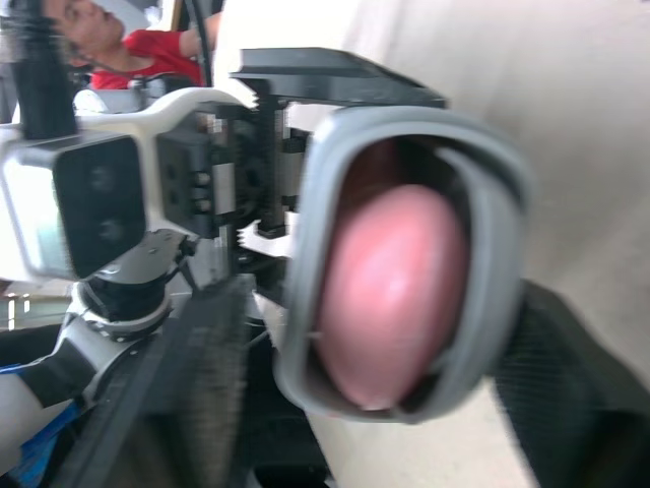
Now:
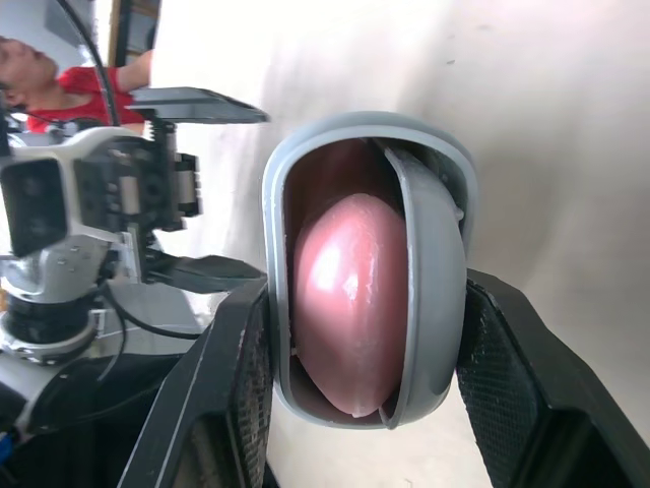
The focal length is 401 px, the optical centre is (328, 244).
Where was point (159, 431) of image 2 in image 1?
on the gripper
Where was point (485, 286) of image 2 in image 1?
on the gripper
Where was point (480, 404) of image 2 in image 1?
on the gripper
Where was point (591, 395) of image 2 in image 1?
on the gripper
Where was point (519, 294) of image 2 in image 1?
on the gripper
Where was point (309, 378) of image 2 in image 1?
on the gripper
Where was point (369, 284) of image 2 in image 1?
moved
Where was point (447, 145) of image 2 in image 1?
moved
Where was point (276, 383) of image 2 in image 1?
on the gripper
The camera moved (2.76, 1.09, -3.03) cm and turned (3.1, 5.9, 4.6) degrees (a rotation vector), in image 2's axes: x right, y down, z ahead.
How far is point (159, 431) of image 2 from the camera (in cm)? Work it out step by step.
Match in image 1: it moves with the camera, so can't triangulate
Depth ~ 5.8 cm
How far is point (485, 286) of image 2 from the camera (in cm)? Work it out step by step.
Match in image 1: it moves with the camera, so can't triangulate
Depth ~ 7.5 cm
